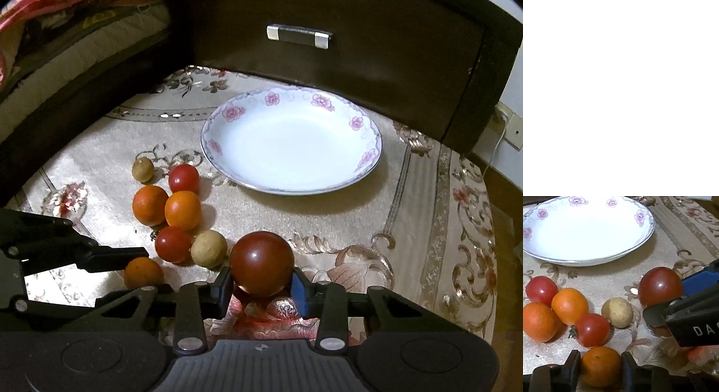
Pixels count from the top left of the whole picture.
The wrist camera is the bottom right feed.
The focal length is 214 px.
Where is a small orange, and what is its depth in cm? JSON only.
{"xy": [600, 367], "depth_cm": 13.9}
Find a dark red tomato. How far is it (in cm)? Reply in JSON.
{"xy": [660, 286], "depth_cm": 17.3}
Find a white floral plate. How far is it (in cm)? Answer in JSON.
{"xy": [530, 222], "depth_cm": 27.7}
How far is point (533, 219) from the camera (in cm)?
28.2
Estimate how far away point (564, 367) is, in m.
0.11
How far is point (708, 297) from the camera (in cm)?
10.4
